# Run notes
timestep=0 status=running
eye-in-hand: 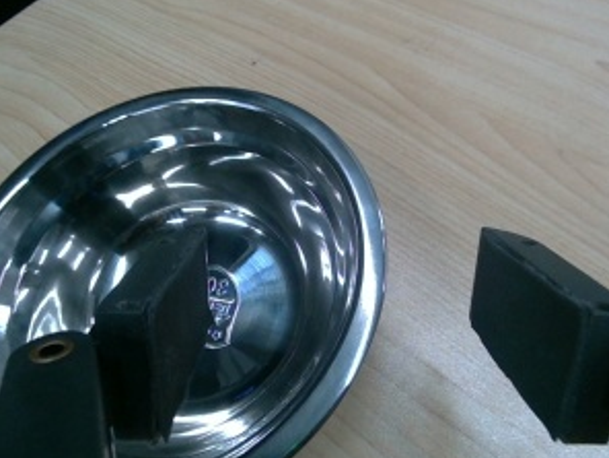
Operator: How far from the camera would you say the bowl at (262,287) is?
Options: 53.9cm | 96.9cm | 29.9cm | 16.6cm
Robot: 16.6cm
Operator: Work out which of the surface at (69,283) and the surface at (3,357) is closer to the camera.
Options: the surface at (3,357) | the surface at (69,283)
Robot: the surface at (3,357)
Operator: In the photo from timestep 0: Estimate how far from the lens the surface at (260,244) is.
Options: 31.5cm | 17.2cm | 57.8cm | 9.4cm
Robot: 17.2cm
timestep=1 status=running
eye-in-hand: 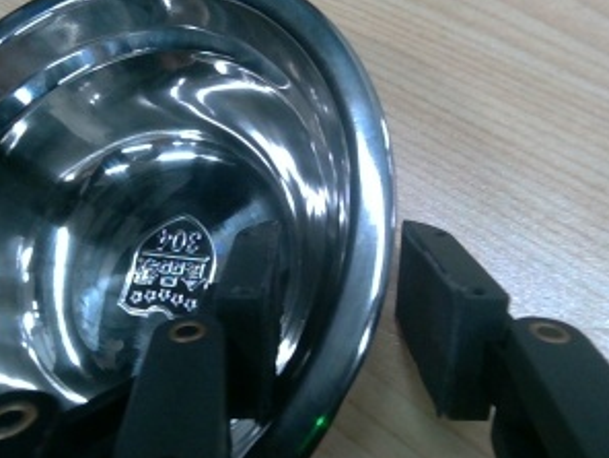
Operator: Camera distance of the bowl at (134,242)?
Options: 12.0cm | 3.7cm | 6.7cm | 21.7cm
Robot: 12.0cm
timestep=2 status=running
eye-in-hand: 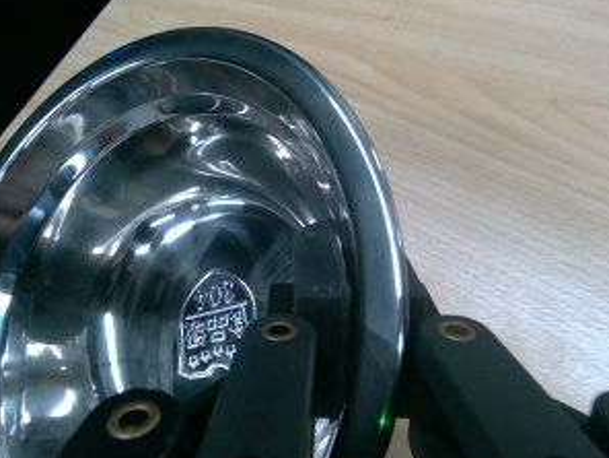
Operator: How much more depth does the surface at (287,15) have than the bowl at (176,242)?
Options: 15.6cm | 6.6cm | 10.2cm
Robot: 10.2cm
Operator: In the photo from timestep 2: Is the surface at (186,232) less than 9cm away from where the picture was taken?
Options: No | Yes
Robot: No
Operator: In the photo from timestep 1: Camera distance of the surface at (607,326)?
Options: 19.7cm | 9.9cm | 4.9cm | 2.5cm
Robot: 9.9cm
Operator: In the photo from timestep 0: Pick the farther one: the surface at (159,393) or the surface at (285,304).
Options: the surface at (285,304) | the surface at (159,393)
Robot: the surface at (285,304)
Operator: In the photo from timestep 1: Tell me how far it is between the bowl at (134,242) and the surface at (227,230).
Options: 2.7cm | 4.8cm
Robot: 2.7cm
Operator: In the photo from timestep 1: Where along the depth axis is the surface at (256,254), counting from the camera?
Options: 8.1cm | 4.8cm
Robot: 8.1cm
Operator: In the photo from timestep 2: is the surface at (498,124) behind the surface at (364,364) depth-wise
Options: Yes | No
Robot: Yes
